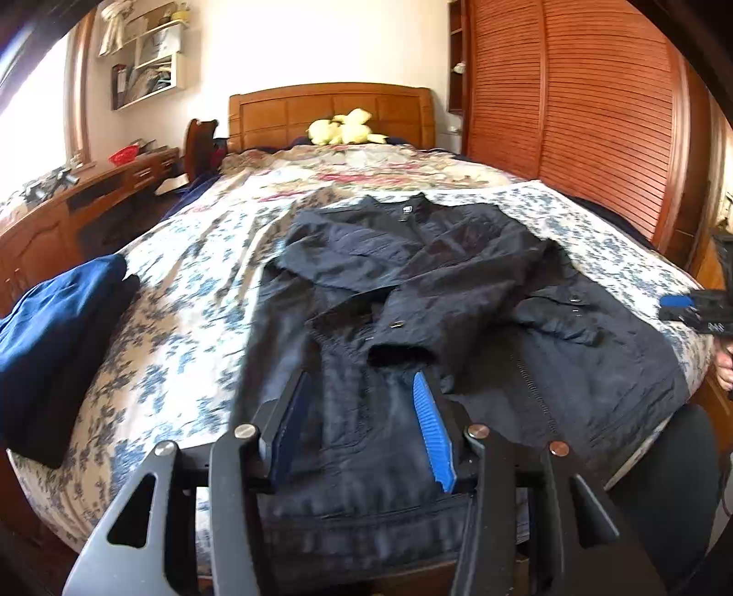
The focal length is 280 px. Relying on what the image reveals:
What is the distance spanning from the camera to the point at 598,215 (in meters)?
0.627

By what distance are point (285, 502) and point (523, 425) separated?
0.179 meters

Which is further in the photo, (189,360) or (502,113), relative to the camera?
(502,113)

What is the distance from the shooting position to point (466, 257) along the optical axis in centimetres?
41.2

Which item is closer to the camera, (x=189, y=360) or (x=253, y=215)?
(x=189, y=360)

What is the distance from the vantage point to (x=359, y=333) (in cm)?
27.8

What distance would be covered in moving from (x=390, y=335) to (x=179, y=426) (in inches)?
7.64

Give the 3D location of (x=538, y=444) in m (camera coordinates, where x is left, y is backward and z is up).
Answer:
(-0.133, -0.166, -0.106)

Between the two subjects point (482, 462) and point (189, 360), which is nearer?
point (482, 462)

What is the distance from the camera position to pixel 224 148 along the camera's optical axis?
4.905 ft

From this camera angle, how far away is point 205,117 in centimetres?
145.5

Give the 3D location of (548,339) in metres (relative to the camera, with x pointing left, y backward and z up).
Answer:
(-0.195, -0.250, -0.036)

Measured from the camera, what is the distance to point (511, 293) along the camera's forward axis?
0.305m

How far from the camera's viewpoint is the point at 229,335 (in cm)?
30.2

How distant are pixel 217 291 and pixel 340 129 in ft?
5.180

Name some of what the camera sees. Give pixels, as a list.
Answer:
- sleeve cuff [399,351]

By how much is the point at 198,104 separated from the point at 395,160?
4.966 feet

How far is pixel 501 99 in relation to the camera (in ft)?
3.637
